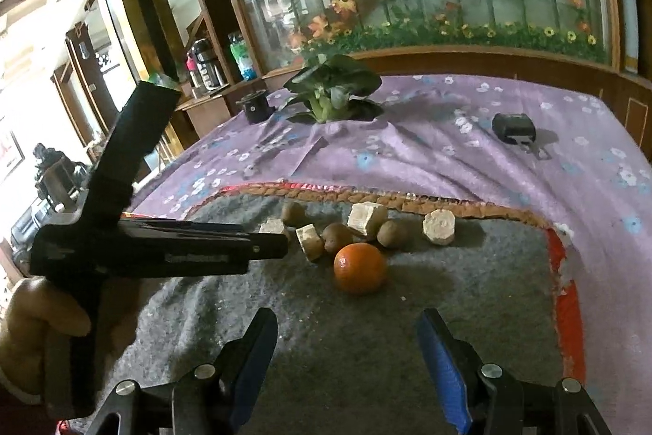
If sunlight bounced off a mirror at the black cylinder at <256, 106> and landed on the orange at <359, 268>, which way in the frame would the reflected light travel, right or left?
right
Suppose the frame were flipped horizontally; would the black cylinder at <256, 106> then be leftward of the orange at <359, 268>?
no
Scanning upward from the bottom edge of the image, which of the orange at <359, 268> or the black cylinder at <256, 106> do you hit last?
the black cylinder
